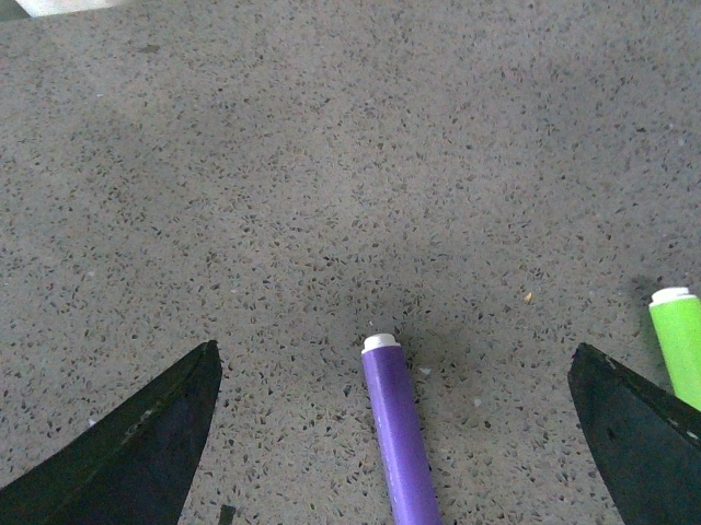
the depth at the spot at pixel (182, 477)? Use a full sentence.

The distance from the camera to the spot at pixel (182, 477) comes out to 8.4 cm.

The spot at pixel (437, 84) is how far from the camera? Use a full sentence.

The spot at pixel (437, 84) is at a depth of 21.8 cm.

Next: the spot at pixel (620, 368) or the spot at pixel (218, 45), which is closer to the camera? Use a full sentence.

For the spot at pixel (620, 368) versus the spot at pixel (218, 45), closer to the camera is the spot at pixel (620, 368).

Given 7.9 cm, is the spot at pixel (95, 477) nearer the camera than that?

yes

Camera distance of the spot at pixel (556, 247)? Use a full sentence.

The z-distance from the camera to the spot at pixel (556, 247) is 18.0 cm.

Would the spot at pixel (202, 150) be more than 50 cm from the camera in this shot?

no

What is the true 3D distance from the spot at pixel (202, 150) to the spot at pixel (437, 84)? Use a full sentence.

Taking depth into account, the spot at pixel (202, 150) and the spot at pixel (437, 84) are 12.3 cm apart.

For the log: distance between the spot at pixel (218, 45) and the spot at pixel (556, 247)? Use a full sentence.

The straight-line distance between the spot at pixel (218, 45) and the spot at pixel (556, 247) is 21.1 cm.

